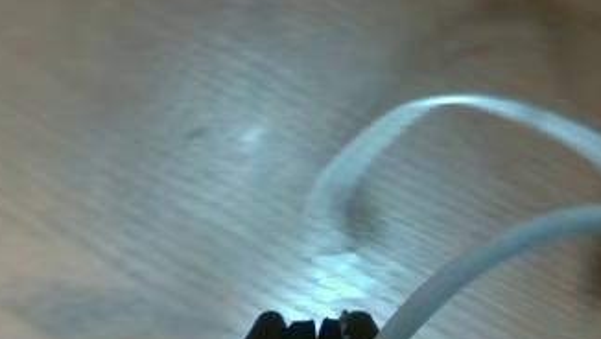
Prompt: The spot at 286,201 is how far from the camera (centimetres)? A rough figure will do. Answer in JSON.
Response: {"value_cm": 23}

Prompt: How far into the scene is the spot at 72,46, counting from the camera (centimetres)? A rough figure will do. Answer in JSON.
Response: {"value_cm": 22}

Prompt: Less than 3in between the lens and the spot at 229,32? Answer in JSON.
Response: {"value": false}

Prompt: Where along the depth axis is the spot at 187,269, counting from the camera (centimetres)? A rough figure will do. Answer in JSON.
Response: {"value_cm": 25}

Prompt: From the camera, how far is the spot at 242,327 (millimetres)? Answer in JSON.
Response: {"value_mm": 251}

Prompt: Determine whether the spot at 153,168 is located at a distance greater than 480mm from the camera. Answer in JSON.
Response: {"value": false}

